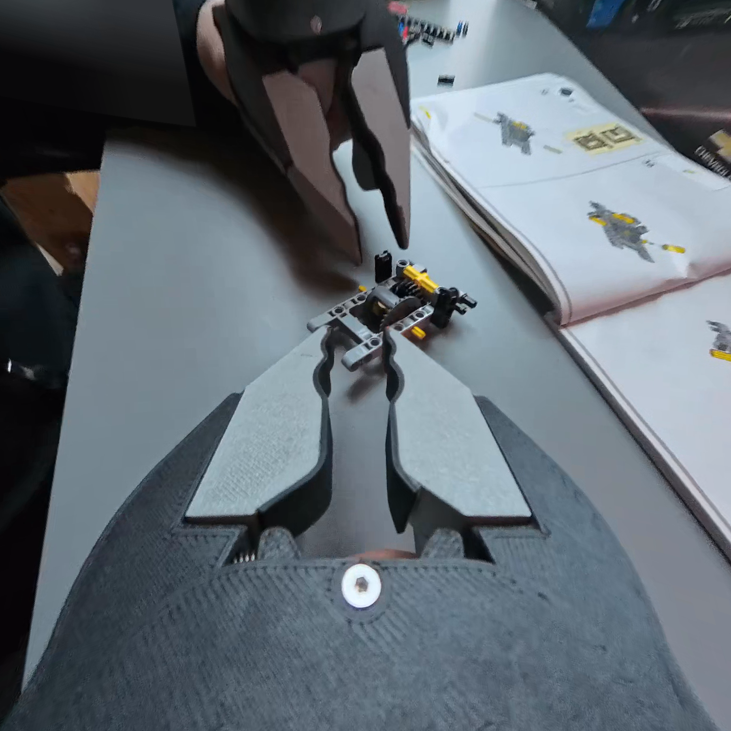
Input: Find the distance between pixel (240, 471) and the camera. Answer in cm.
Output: 7.2
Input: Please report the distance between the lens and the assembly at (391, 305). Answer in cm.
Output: 17.8
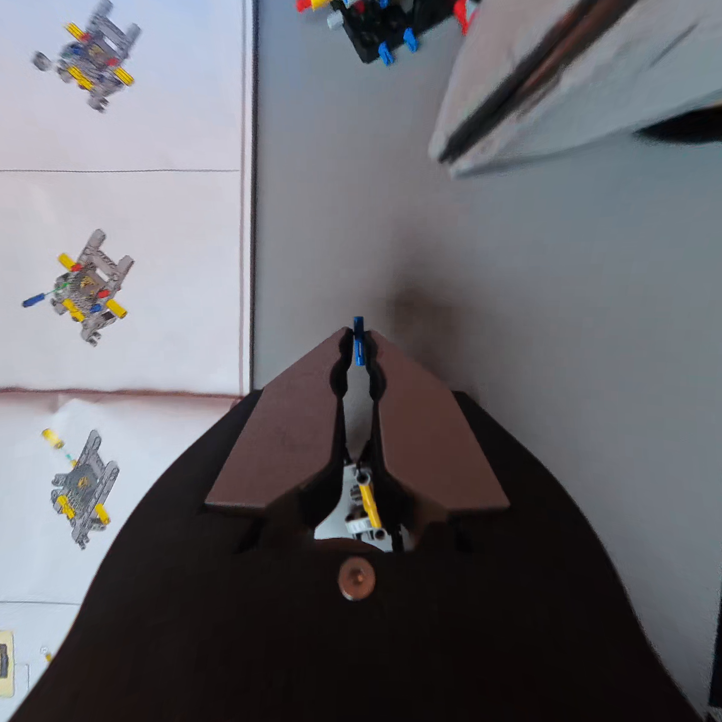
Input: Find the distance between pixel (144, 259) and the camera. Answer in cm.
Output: 17.6
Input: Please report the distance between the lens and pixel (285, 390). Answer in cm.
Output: 9.6
